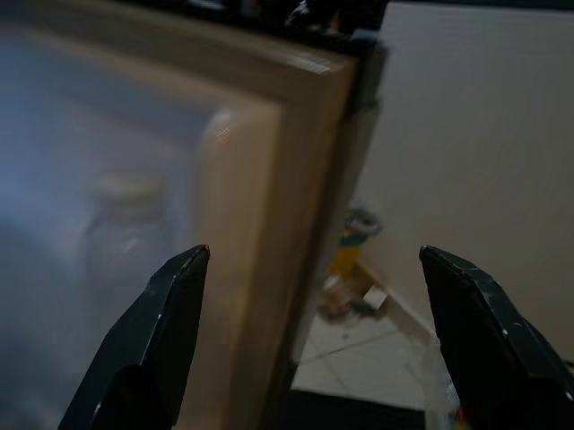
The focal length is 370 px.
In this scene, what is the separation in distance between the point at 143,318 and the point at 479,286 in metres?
0.073

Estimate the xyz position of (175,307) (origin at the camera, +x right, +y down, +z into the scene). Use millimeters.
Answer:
(-25, 20, 79)

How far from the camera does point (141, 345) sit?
68 millimetres

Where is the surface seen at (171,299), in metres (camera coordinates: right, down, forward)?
(-0.026, 0.019, 0.079)

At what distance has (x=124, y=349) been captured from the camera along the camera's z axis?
0.067 m

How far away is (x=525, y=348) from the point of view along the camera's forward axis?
0.066 metres

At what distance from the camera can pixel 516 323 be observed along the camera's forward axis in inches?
2.87

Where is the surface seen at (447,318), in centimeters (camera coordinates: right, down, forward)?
(4.2, 2.8, 9.6)

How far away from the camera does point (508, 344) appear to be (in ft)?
0.227

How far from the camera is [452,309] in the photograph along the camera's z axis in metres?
0.092

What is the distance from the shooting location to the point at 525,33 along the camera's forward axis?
2.789ft

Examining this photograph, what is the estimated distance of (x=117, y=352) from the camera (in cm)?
6.7

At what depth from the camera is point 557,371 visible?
0.062 m

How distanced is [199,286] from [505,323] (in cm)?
7.5
